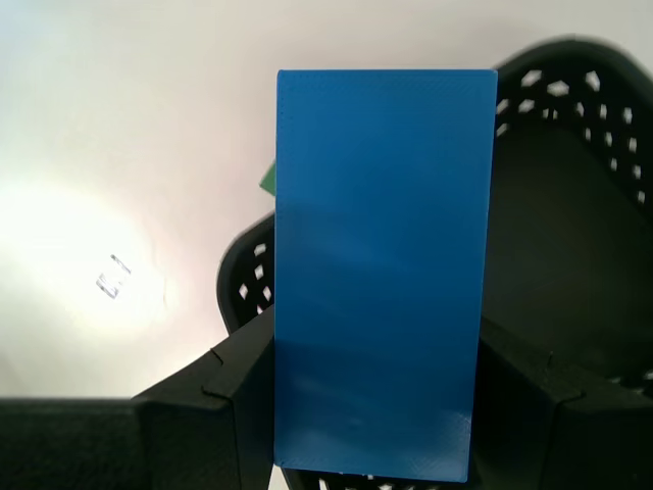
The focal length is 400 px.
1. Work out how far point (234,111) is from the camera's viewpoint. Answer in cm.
26.6 cm
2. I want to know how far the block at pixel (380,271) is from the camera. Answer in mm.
76 mm
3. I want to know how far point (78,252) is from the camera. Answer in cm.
28.4 cm
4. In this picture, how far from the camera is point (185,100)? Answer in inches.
11.1 in
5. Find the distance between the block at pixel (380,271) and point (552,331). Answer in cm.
15.1 cm
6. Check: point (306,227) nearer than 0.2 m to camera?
Yes
